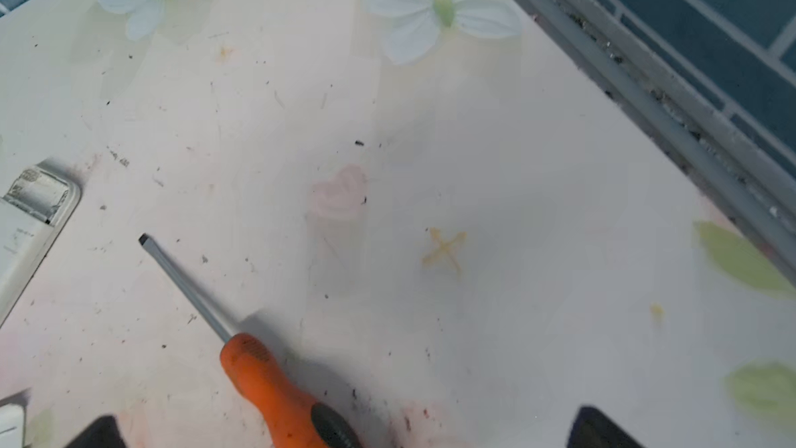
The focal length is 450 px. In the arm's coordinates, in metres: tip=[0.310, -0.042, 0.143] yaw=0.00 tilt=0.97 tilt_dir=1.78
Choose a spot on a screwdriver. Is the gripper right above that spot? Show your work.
Screwdriver: pixel (305, 430)
Going straight down, the gripper lands at: (417, 430)
Offset right in the image: about -0.043 m
Offset up in the image: about 0.000 m
Image right, in the arm's axes = (cos(yaw), sin(yaw)) = (cos(0.00), sin(0.00)) = (1.000, 0.000)
Image up, in the arm's axes = (-sin(yaw), cos(yaw)) = (0.000, 1.000)
Move = offset right * image right + offset up * image up = -0.043 * (1.000, 0.000) + 0.000 * (0.000, 1.000) = (-0.043, 0.000) m
Target = tip + move = (0.310, -0.042) + (-0.043, 0.000) = (0.267, -0.042) m
Length of the move = sqrt((-0.043)^2 + 0.000^2) = 0.043 m
Lined up (within 0.02 m)? 0.043 >= 0.02, so no
